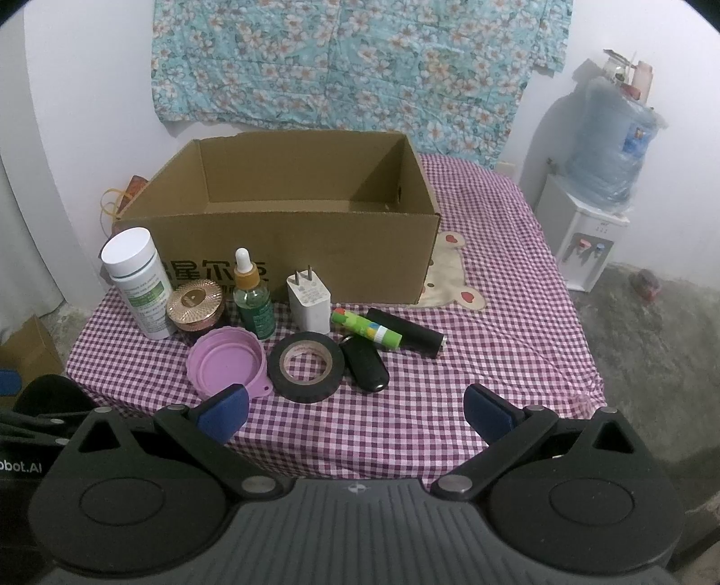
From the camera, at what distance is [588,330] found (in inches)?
37.27

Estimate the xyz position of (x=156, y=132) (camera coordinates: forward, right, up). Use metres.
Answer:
(0.894, -0.691, 0.602)

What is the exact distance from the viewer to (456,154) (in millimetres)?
974

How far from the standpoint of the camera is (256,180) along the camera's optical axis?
43.7cm

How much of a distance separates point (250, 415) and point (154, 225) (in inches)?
7.32

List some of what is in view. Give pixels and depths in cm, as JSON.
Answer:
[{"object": "open cardboard box", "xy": [315, 252], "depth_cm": 28.5}, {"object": "black cylinder", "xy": [414, 335], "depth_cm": 29.0}, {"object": "checked tablecloth", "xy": [518, 279], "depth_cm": 37.4}]

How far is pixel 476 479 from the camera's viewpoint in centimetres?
5.8

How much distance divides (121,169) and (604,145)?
142.7 cm

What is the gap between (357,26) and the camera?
2.324 feet

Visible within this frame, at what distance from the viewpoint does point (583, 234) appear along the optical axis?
87.3cm

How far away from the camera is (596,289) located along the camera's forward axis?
108.6 cm

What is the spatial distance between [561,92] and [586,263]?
1.916 ft

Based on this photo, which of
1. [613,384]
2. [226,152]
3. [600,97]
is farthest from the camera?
[613,384]

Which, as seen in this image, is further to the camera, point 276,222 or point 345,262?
point 345,262

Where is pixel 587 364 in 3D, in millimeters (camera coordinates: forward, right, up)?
(292, 242, -61)

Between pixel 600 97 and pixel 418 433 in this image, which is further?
pixel 600 97

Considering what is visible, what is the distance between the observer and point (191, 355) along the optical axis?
0.849 feet

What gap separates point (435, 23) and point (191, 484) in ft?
3.52
